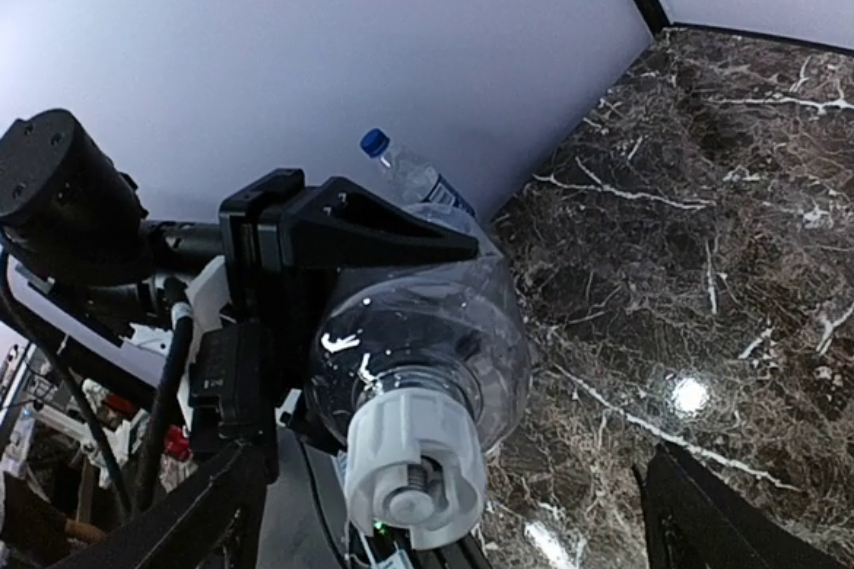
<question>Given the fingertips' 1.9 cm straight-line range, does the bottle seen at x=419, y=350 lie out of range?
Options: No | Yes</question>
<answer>Yes</answer>
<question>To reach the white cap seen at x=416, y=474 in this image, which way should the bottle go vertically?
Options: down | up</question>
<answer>down</answer>
